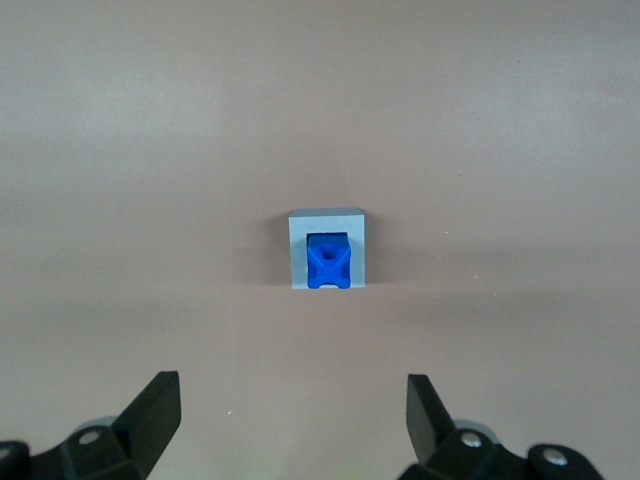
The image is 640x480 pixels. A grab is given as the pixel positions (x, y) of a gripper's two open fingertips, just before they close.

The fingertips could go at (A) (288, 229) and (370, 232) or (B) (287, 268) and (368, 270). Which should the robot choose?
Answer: B

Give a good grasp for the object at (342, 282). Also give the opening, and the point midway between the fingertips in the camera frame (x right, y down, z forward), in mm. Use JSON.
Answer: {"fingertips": [[288, 247], [368, 259]], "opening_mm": 89, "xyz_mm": [4, 14, 428]}

